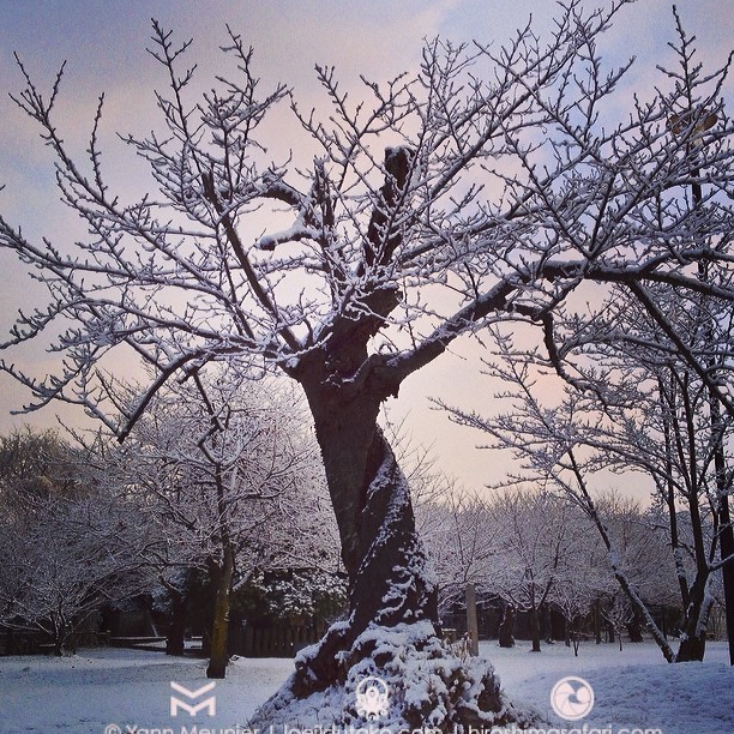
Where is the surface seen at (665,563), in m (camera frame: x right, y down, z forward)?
(13.21, 8.69, 30.55)

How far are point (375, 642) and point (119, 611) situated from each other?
78.5 ft

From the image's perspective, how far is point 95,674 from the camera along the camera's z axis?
1465 cm

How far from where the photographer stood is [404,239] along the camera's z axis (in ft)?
22.4

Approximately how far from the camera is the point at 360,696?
19.6 feet

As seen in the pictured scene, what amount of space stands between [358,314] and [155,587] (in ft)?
57.0

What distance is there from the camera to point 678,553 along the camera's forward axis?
11.6 m

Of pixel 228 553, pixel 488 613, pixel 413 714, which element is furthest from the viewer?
pixel 488 613

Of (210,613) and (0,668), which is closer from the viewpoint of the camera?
(0,668)

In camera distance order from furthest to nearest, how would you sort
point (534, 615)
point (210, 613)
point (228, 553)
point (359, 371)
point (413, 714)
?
point (534, 615) > point (210, 613) > point (228, 553) > point (359, 371) > point (413, 714)

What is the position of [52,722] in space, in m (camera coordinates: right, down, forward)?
(-4.00, 4.52, 8.82)

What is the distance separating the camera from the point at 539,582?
2501 cm

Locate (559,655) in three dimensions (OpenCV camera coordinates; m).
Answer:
(6.27, 9.39, 22.47)

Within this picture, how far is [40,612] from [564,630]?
911 inches

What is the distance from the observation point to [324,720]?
614cm

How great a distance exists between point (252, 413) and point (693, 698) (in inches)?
402

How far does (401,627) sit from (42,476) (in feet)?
85.6

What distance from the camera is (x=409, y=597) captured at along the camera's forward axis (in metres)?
6.59

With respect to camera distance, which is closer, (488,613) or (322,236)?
(322,236)

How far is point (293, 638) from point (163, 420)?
7899 mm

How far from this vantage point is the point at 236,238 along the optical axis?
6964 mm

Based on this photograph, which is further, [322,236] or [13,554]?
[13,554]

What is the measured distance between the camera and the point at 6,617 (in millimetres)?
19356
